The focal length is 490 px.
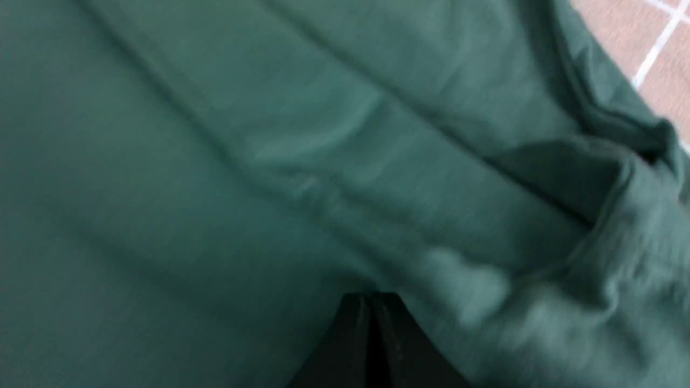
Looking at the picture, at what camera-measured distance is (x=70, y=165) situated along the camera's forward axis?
131 millimetres

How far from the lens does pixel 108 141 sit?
13.3cm

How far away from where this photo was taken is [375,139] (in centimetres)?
13.3

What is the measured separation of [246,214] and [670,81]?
0.419 feet

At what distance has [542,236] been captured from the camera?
128 millimetres

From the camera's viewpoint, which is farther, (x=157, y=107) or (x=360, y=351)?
(x=157, y=107)

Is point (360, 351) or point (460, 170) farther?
point (460, 170)

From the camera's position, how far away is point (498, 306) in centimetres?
11.9

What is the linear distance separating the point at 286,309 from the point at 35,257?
65 mm

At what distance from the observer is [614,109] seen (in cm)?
13.5

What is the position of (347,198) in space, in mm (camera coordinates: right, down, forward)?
(-2, -1, 129)

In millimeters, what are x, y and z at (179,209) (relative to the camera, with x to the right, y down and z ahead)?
(-47, 2, 130)

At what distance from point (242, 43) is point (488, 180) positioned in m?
0.079

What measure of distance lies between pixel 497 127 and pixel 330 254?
58 mm

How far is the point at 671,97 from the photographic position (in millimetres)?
142

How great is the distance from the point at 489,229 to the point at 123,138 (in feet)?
0.333

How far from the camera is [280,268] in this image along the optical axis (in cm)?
12.7

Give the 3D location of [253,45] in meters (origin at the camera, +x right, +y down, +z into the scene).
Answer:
(-0.029, -0.045, 0.139)

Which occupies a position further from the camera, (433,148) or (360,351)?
(433,148)

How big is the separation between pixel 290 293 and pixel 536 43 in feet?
0.330

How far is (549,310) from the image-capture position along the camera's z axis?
117mm
